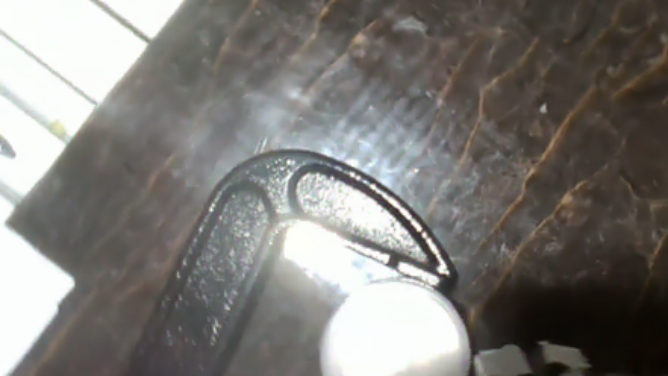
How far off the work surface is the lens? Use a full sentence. The camera is 15.0 inches above the work surface.
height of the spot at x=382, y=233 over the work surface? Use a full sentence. Measured up from the work surface, the spot at x=382, y=233 is at 0.6 inches.
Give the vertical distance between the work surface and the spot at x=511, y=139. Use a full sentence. The spot at x=511, y=139 is 0.0 inches above the work surface.
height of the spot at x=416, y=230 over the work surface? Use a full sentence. The spot at x=416, y=230 is 0.7 inches above the work surface.
